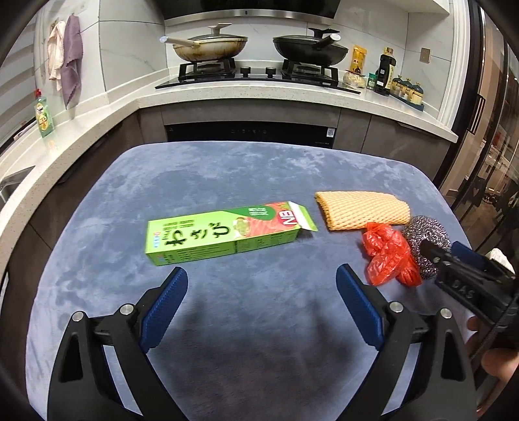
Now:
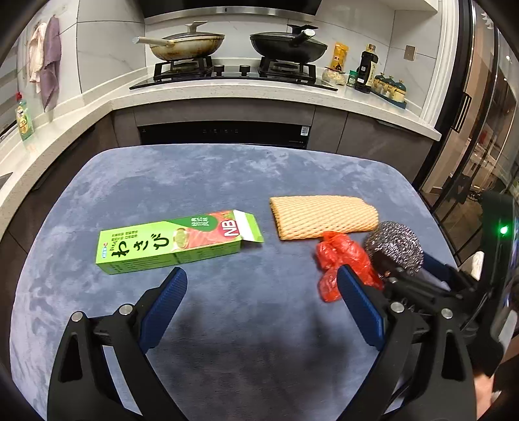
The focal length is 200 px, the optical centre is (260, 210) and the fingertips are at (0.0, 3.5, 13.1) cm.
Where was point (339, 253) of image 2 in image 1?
[384, 240]
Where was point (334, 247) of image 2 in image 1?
[379, 235]
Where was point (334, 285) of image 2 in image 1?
[380, 269]
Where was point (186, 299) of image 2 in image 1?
[244, 287]
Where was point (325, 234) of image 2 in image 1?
[368, 225]
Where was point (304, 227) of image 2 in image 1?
[350, 218]
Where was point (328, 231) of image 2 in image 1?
[371, 222]
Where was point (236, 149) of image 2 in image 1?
[275, 147]
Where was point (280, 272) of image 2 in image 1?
[331, 259]
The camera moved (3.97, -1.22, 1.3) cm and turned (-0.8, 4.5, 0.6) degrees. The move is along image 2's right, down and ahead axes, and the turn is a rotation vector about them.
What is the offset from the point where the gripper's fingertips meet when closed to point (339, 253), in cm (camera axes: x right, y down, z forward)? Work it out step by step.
Match in image 1: (384, 240)
Lens distortion: too large to triangulate
Depth by eye ~ 16.8 cm
Right of the camera ~ 7.1 cm
Down from the camera ~ 3.9 cm
From the fingertips = (right, down, depth) - fingertips = (7.1, 3.9, 16.8) - (0.0, 3.5, 13.1) = (7.1, 0.4, 3.7) cm
Is that point where the fingertips would close? no
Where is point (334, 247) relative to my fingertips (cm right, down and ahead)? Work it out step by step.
Match in image 1: (379, 235)
Lens distortion: too large to triangulate
Depth by eye ~ 17.4 cm
Right of the camera ~ 6.8 cm
Down from the camera ~ 3.5 cm
From the fingertips = (right, down, depth) - fingertips = (6.8, 3.5, 17.4) - (0.0, 3.5, 13.1) = (6.8, 0.0, 4.3) cm
Is that point where the fingertips would close? no
